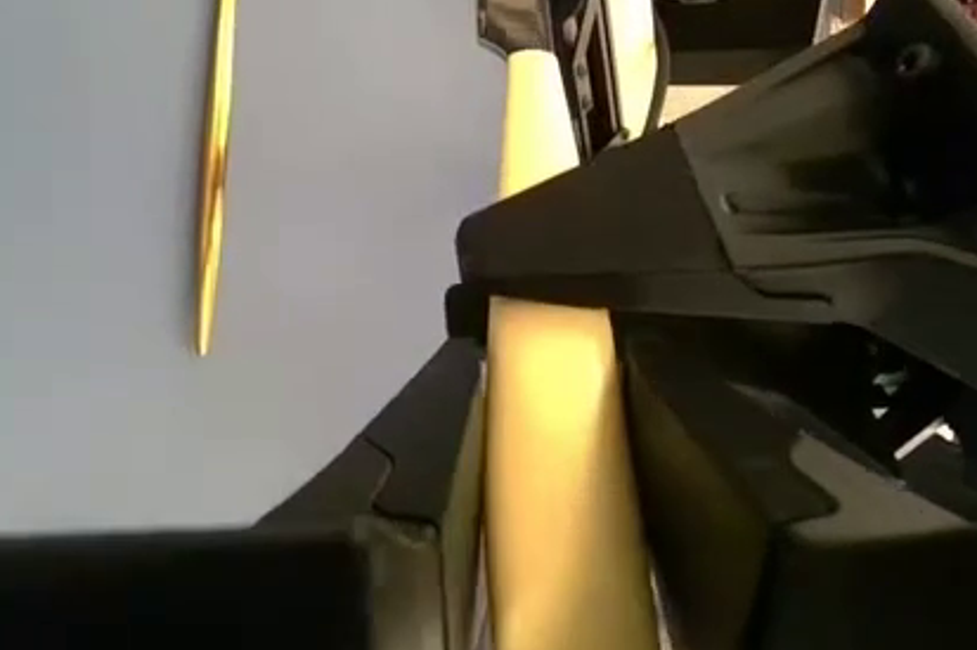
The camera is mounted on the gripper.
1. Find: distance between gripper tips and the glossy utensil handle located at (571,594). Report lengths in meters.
0.033 m
